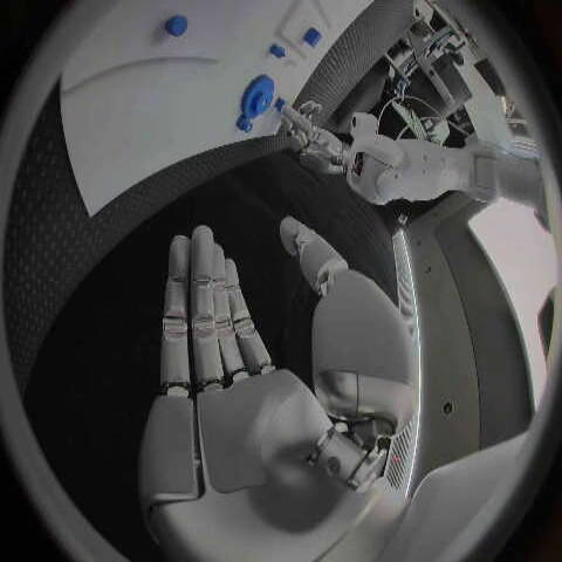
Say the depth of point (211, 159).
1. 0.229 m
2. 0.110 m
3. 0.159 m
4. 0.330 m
1. 0.229 m

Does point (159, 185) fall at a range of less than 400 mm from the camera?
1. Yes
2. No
1. Yes

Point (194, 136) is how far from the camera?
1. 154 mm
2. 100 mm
1. 154 mm

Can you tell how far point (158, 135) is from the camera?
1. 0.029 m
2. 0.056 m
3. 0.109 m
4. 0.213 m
3. 0.109 m

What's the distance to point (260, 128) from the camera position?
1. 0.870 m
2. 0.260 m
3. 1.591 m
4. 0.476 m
2. 0.260 m

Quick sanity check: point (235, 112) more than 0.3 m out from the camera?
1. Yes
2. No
2. No

